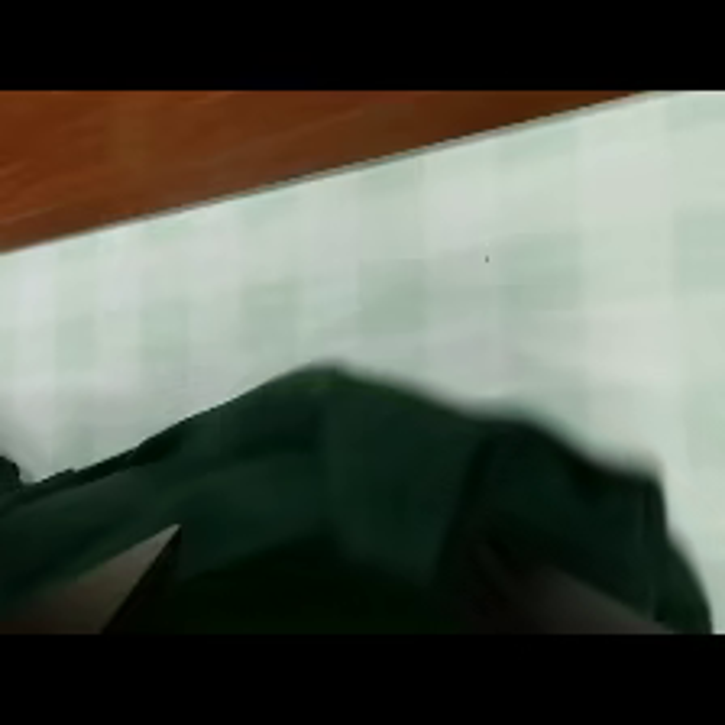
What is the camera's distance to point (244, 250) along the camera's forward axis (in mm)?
460

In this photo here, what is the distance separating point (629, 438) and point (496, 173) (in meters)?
0.15

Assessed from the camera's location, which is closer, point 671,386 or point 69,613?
point 69,613

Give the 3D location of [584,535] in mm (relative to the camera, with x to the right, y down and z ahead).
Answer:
(125, 62, 343)

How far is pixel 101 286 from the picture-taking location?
0.52m

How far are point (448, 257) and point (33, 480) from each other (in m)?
0.33

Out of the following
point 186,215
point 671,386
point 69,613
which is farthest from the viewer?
point 186,215

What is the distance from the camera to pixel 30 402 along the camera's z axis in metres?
0.54

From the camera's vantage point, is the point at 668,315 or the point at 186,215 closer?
the point at 668,315

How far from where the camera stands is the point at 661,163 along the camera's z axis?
349mm

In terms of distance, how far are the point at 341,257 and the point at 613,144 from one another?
15.1 centimetres

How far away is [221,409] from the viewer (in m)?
0.44

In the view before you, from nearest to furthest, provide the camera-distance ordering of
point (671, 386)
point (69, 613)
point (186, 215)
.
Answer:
point (69, 613) → point (671, 386) → point (186, 215)

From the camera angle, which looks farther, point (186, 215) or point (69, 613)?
point (186, 215)

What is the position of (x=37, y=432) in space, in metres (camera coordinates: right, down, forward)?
(-0.199, 0.021, 0.533)

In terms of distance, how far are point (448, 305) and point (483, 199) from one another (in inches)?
2.30

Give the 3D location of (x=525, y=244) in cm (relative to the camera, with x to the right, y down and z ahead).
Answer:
(10.7, -8.0, 37.5)

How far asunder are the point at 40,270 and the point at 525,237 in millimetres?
354

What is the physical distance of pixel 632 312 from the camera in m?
0.35

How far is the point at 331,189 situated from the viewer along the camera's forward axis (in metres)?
0.43

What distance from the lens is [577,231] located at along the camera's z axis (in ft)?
1.19

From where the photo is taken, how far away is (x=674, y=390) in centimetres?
33.7

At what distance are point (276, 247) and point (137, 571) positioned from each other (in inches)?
12.30
